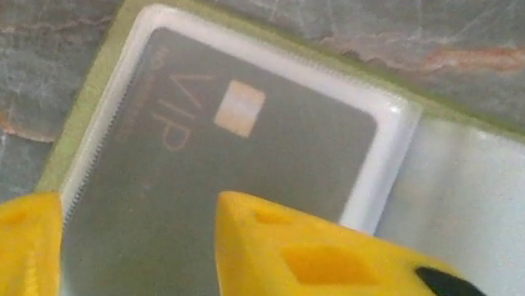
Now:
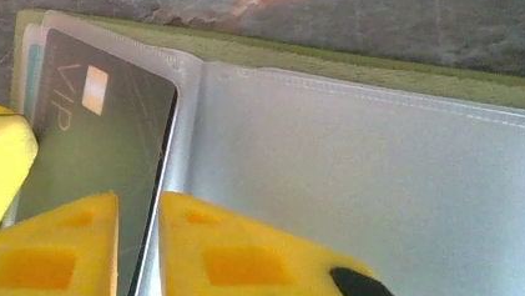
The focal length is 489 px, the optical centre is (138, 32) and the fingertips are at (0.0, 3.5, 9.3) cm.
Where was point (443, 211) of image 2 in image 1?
out of view
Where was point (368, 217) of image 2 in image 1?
out of view
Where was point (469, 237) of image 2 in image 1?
out of view
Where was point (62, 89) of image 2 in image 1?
[176, 100]
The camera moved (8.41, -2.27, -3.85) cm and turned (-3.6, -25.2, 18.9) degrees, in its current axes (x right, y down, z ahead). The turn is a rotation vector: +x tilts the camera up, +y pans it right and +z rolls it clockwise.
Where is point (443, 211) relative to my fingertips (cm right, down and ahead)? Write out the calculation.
Same point in image 1: out of view, so can't triangulate
Depth: about 8.1 cm
Right of the camera = (x - centre x) * depth / focal length = (443 - 138) * 8.1 / 489 = 5.1 cm
Down from the camera = (y - centre y) * depth / focal length = (211 - 32) * 8.1 / 489 = 3.0 cm
Offset = (right, down, depth) - fingertips = (5.1, 3.0, 8.1) - (0.0, 3.5, 9.3) = (5.1, -0.5, -1.2) cm
If I closed now, would that point be between the fingertips? no
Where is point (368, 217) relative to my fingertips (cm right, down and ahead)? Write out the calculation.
Same point in image 1: out of view, so can't triangulate
Depth: about 9.1 cm
Right of the camera = (x - centre x) * depth / focal length = (368 - 138) * 9.1 / 489 = 4.3 cm
Down from the camera = (y - centre y) * depth / focal length = (217 - 32) * 9.1 / 489 = 3.4 cm
Offset = (right, down, depth) - fingertips = (4.3, 3.4, 9.1) - (0.0, 3.5, 9.3) = (4.3, -0.1, -0.2) cm
If I closed now, would that point be between the fingertips? maybe
